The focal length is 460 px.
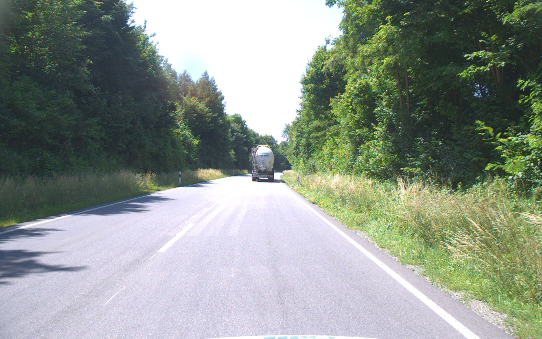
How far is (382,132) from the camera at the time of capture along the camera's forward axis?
923 inches

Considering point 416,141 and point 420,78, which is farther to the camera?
point 416,141

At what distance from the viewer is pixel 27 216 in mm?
12109

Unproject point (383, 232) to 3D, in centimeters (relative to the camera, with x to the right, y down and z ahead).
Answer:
(251, 146, 1060)

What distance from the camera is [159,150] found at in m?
47.2

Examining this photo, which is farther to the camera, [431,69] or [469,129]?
[431,69]

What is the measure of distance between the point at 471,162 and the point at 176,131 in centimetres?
4089

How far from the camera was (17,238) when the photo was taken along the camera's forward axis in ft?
30.4

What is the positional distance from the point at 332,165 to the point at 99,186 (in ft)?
71.7

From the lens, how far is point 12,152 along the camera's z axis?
21102 mm

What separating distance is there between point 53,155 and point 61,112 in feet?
9.32

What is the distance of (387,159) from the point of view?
2117 centimetres

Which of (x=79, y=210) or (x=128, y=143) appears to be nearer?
(x=79, y=210)

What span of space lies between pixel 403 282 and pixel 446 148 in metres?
11.9

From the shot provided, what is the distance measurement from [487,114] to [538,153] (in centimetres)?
372

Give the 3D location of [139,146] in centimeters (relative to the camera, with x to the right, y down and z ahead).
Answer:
(-1197, -170, 4023)

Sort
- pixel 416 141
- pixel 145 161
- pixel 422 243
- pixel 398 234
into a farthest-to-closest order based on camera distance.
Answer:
pixel 145 161, pixel 416 141, pixel 398 234, pixel 422 243

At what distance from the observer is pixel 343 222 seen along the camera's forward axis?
13393 millimetres

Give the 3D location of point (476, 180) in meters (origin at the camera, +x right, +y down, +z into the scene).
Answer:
(6.39, 0.42, 14.48)

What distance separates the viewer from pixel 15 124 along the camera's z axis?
20144mm

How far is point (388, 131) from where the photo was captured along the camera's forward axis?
75.8 ft

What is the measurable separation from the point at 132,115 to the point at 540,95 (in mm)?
31210

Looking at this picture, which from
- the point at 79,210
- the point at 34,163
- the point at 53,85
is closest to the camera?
the point at 79,210
